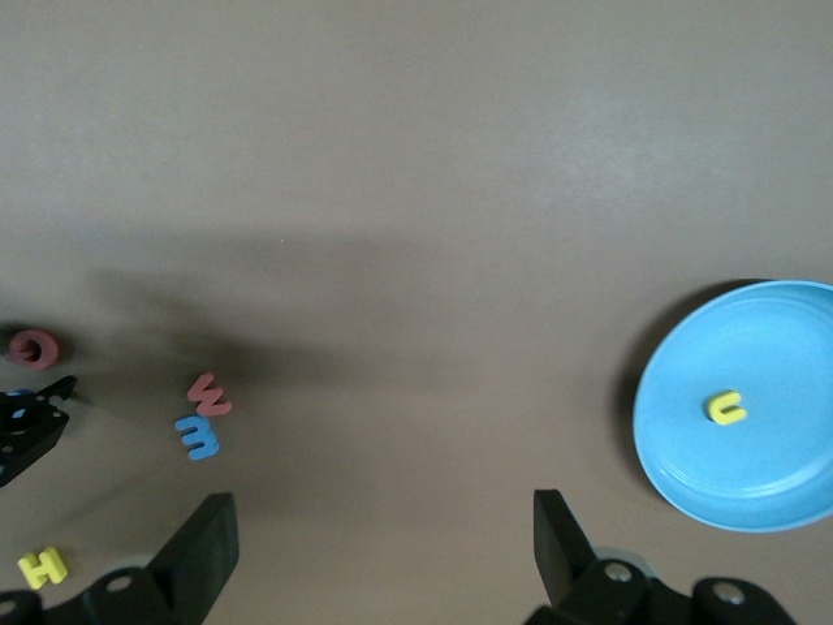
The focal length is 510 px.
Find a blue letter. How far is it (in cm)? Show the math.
Pixel: (199, 435)
Edge pixels: (189, 417), (207, 457)
Size in the image = sqrt((207 - 189)^2 + (457 - 417)^2) = 44 px
Real size: about 3.7 cm
Distance from the camera = focal length * real size / size in the image = 510 * 3.7 / 44 = 42.9 cm
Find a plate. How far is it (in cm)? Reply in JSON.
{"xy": [767, 449], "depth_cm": 39.3}
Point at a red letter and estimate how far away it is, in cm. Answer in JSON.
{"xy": [207, 392], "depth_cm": 39.7}
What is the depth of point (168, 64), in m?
0.352
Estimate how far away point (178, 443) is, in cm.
41.6
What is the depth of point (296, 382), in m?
0.401
